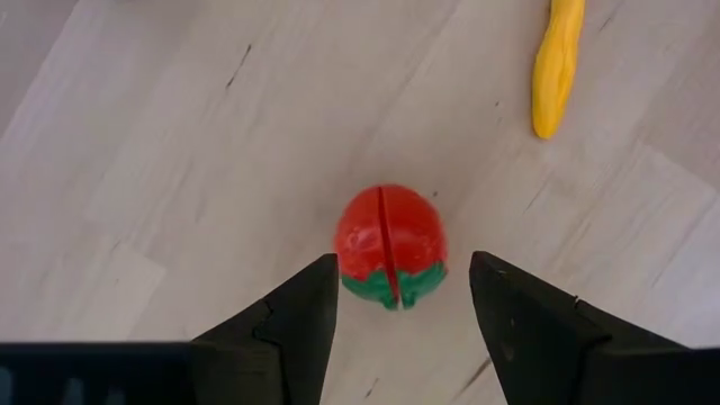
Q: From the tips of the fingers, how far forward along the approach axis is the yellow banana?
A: 2.3 inches
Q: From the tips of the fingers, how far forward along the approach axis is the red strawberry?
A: 0.4 inches
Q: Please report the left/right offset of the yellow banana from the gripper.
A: 2.7 inches right
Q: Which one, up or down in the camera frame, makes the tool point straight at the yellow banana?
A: up
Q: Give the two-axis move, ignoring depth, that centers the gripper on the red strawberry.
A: 0.0 inches left, then 0.1 inches up
